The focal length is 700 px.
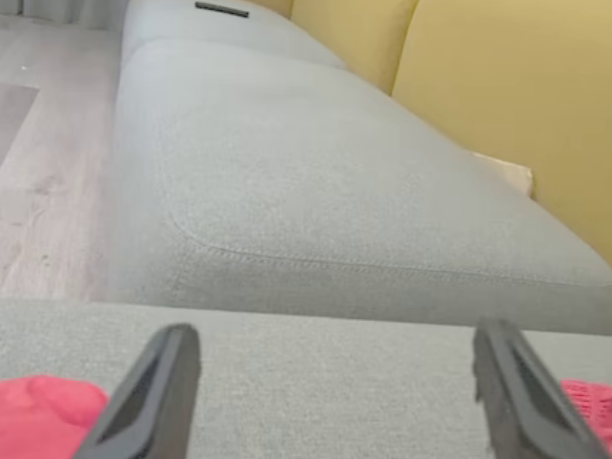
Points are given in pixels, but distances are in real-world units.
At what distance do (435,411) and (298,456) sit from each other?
0.094m

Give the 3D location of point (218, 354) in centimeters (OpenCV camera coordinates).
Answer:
(-5.0, 7.3, 40.1)

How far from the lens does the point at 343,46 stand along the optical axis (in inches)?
81.40

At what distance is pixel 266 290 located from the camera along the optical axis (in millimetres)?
648

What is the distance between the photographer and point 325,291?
663mm

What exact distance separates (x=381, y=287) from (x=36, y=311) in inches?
13.95

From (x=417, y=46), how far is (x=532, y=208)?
780mm

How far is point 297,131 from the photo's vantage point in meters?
0.943

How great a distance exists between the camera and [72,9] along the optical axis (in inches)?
137.75

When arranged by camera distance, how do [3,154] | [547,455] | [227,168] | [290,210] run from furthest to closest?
[3,154] > [227,168] > [290,210] > [547,455]

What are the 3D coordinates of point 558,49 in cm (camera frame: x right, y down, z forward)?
(39.3, -28.0, 109.1)

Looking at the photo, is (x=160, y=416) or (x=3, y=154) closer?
(x=160, y=416)

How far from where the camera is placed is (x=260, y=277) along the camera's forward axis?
0.648 metres

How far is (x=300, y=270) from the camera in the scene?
2.162 ft

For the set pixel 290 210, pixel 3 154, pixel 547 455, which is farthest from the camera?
pixel 3 154

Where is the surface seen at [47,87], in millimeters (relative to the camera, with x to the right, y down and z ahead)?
(-833, -457, 2321)

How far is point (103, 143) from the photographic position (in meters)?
1.910

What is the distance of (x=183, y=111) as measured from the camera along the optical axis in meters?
0.980

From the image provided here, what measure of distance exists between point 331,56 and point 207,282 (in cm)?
140.1

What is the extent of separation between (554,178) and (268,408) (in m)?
0.806

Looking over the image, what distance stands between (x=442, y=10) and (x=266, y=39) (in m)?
0.466

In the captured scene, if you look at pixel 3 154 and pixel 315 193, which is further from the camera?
pixel 3 154
